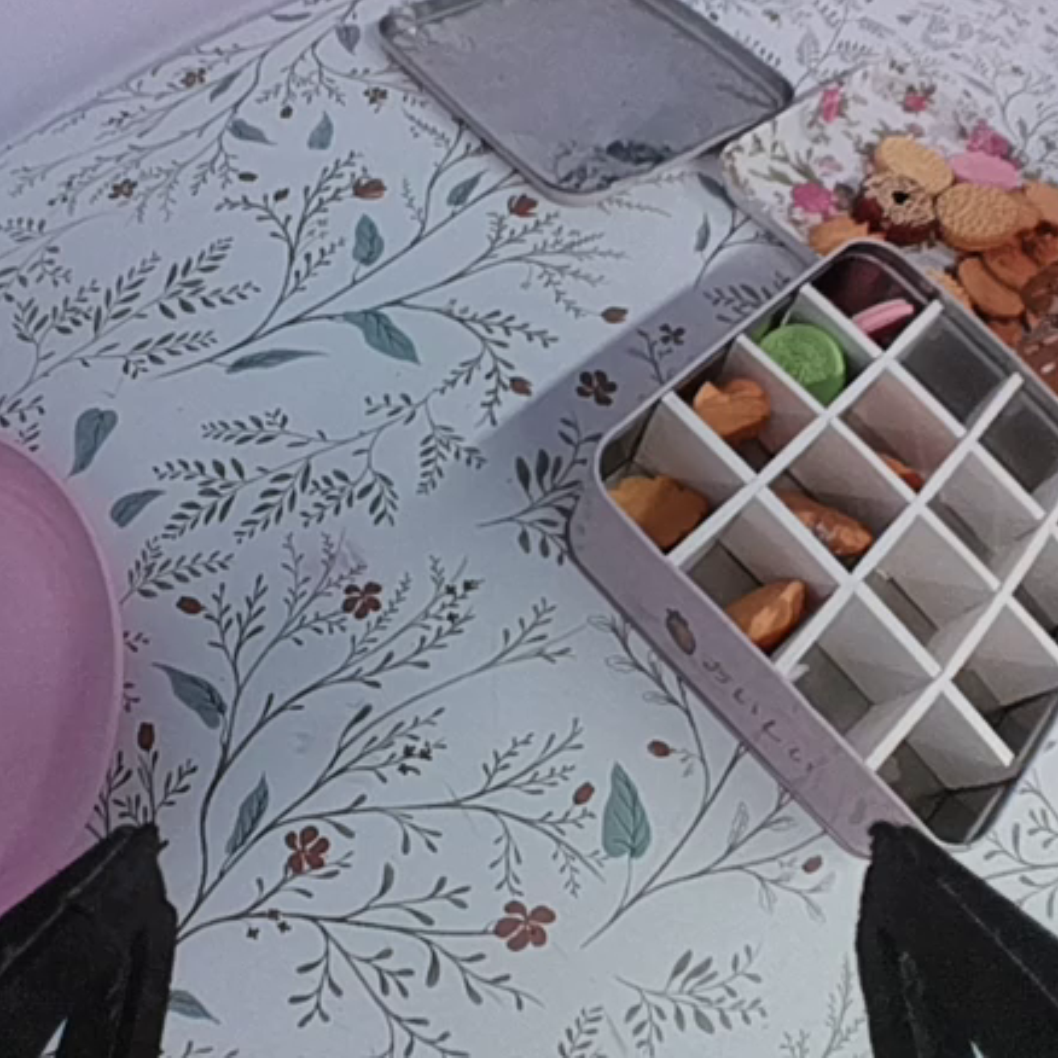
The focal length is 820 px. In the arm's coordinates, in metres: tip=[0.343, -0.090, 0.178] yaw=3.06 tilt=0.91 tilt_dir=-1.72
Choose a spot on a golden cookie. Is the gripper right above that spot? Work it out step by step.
Golden cookie: pixel (979, 213)
Going straight down, the gripper lands at: (470, 863)
Gap right in the picture ≈ 0.263 m
Gap up in the picture ≈ 0.293 m
Picture right, in the arm's axes = (cos(yaw), sin(yaw)) = (cos(3.06), sin(3.06)) = (-0.997, 0.082)
Picture up, in the arm's axes = (-sin(yaw), cos(yaw)) = (-0.082, -0.997)
Move = gap right · picture right + gap up · picture up = 0.263 · (-0.997, 0.082) + 0.293 · (-0.082, -0.997) = (-0.286, -0.271) m
New position = tip + move = (0.343, -0.090) + (-0.286, -0.271) = (0.057, -0.361) m
Distance to move = √((-0.286)² + (-0.271)²) = 0.394 m
Lined up (within 0.02 m)? 0.394 ≥ 0.02, so no
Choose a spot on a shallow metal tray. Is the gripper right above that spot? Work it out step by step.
Shallow metal tray: pixel (576, 66)
Going straight down, the gripper lands at: (470, 863)
Gap right in the picture ≈ 0.052 m
Gap up in the picture ≈ 0.401 m
Picture right, in the arm's axes = (cos(yaw), sin(yaw)) = (cos(3.06), sin(3.06)) = (-0.997, 0.082)
Picture up, in the arm's axes = (-sin(yaw), cos(yaw)) = (-0.082, -0.997)
Move = gap right · picture right + gap up · picture up = 0.052 · (-0.997, 0.082) + 0.401 · (-0.082, -0.997) = (-0.085, -0.396) m
New position = tip + move = (0.343, -0.090) + (-0.085, -0.396) = (0.258, -0.486) m
Distance to move = √((-0.085)² + (-0.396)²) = 0.405 m
Lined up (within 0.02 m)? 0.405 ≥ 0.02, so no
